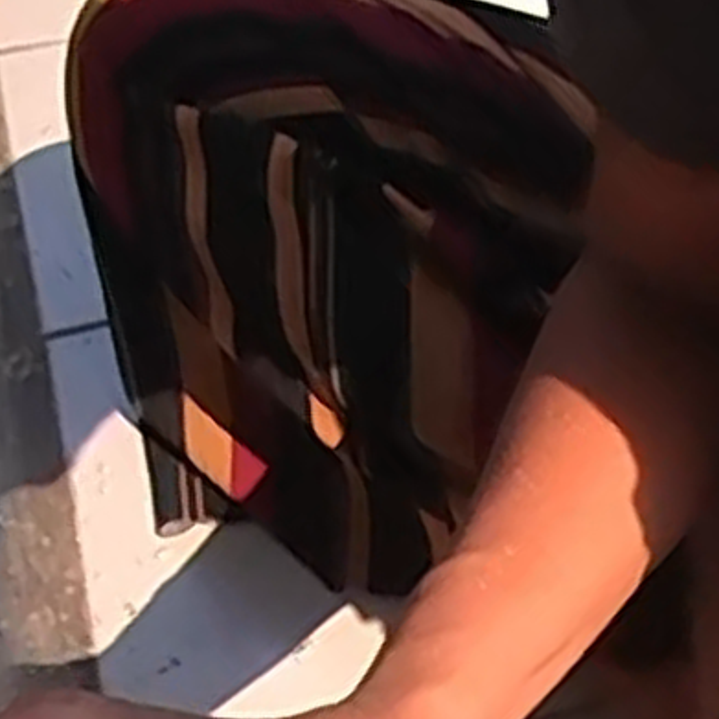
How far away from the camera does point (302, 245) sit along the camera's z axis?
506mm

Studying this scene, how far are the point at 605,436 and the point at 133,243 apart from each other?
290mm

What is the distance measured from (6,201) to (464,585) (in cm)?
56.0

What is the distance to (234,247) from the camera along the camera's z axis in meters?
0.53

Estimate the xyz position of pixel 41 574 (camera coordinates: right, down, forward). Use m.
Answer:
(-0.143, 0.097, 0.592)

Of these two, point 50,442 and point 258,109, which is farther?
point 50,442

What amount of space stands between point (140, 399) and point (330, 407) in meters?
0.14

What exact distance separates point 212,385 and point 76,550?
0.321 ft

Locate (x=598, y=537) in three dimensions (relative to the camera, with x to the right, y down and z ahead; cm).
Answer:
(6.4, 4.8, 34.4)

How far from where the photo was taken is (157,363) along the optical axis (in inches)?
24.04

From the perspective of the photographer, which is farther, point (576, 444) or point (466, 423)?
point (466, 423)

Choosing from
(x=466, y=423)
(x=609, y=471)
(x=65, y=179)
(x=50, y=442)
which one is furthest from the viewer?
(x=65, y=179)

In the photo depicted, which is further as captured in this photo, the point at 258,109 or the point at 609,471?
the point at 258,109

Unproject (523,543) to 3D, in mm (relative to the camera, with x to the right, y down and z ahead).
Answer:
(42, 47, 331)

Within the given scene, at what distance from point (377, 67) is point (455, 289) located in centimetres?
9.7

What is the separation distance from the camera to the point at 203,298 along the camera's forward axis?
0.55 metres

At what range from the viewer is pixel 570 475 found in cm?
34.8

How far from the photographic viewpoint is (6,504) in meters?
0.62

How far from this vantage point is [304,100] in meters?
0.52

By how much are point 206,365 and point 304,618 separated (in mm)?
122

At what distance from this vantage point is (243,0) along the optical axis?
543 millimetres

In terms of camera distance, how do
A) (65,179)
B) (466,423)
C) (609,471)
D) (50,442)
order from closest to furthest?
(609,471)
(466,423)
(50,442)
(65,179)

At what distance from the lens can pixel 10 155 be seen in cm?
83.5
